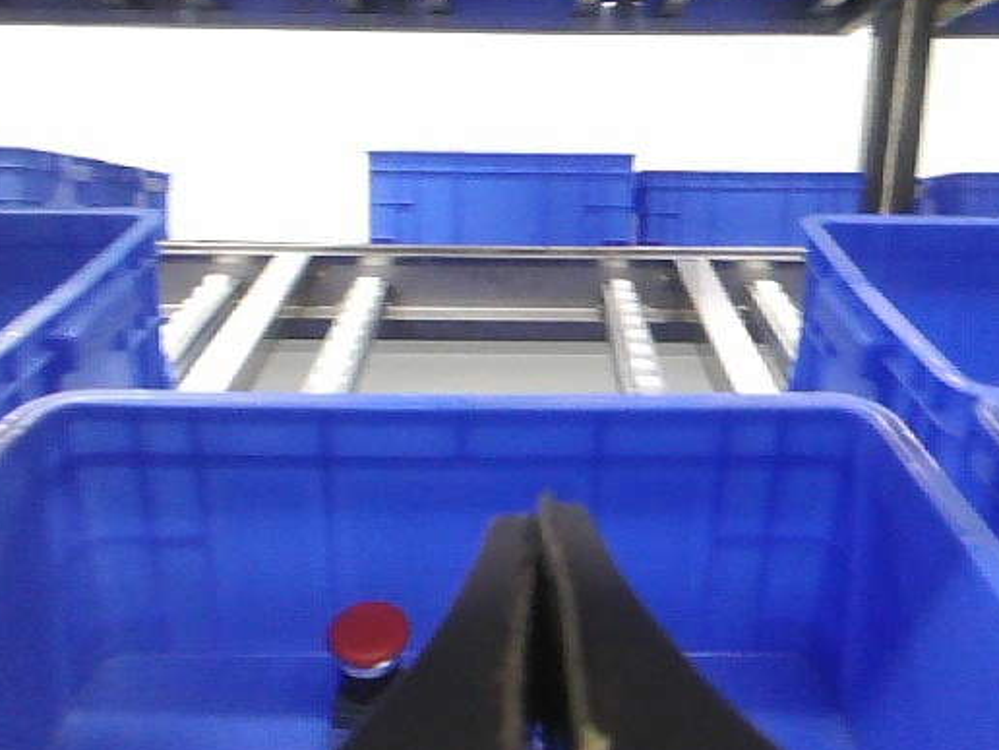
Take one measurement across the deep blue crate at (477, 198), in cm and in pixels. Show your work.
Real span ~ 34.4 cm
Opposite edges: (372, 197), (631, 201)
Span in the image = sqrt((631 - 372)**2 + (201 - 197)**2) = 259 px
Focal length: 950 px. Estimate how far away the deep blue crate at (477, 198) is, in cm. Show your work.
Distance from the camera = focal length * real span / span in the image = 950 * 34.4 / 259 = 126.2 cm
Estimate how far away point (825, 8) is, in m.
1.419
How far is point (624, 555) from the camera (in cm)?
48.2
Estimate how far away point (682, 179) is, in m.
1.470
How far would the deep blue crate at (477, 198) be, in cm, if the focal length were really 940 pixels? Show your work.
Distance from the camera = focal length * real span / span in the image = 940 * 34.4 / 259 = 124.8 cm
